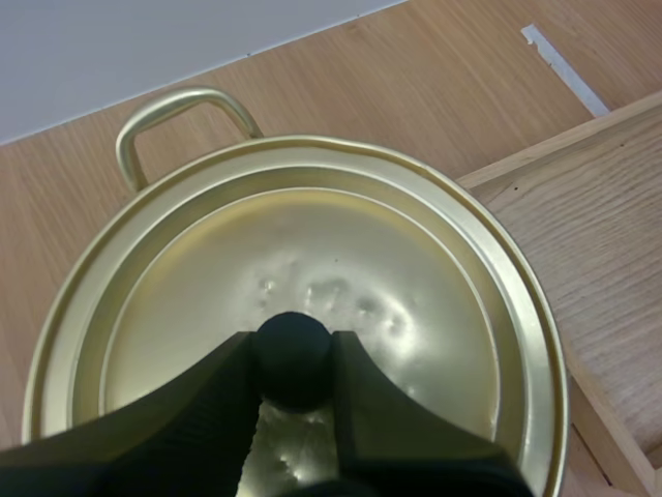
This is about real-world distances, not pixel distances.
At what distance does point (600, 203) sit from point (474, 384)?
0.515ft

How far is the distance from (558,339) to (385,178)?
0.269 feet

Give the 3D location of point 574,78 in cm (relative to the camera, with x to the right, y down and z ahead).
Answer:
(15.9, -11.4, 26.7)

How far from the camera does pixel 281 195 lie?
155 millimetres

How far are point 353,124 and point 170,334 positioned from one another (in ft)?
0.555

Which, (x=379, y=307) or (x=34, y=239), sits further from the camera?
(x=34, y=239)

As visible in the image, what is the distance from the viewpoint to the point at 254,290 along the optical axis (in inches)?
5.50

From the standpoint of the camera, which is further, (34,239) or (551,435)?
(34,239)

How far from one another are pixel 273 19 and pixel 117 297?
0.216 meters

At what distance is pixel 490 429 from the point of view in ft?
0.421

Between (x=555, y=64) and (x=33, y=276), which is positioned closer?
(x=33, y=276)

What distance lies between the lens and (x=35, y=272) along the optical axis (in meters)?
0.211

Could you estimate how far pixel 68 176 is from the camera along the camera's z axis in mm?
232

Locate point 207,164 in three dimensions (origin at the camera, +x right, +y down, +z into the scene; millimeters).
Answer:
(-50, -32, 153)

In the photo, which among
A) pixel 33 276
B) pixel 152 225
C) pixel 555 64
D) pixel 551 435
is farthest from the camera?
pixel 555 64

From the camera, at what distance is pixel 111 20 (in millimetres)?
270

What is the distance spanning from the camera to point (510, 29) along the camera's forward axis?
281 millimetres

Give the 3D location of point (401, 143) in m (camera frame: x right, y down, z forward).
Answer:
(0.039, -0.064, 0.247)

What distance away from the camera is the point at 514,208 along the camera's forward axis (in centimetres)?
22.3

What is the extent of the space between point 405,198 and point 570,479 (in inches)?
6.11

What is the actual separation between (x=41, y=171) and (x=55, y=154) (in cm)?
1.2

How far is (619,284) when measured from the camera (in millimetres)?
210

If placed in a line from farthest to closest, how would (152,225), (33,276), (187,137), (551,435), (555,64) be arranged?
(555,64) → (187,137) → (33,276) → (152,225) → (551,435)
